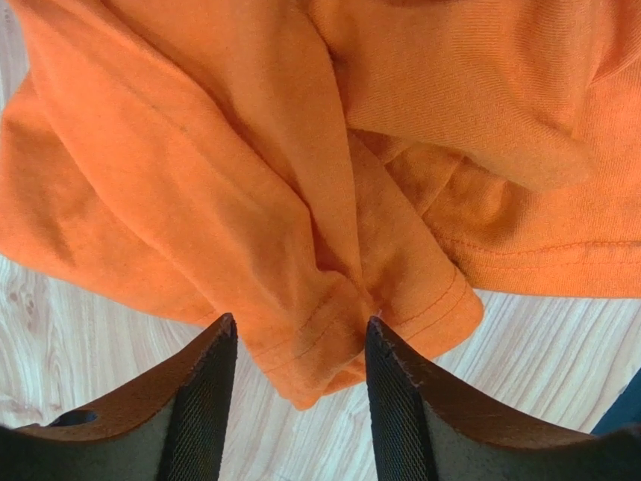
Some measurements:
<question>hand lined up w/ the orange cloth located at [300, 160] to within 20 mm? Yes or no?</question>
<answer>no</answer>
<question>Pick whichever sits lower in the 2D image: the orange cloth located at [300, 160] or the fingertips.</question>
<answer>the fingertips</answer>
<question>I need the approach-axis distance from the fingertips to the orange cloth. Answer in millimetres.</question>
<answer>32 mm</answer>
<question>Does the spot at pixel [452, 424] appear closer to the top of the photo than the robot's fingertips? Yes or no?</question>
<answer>no</answer>
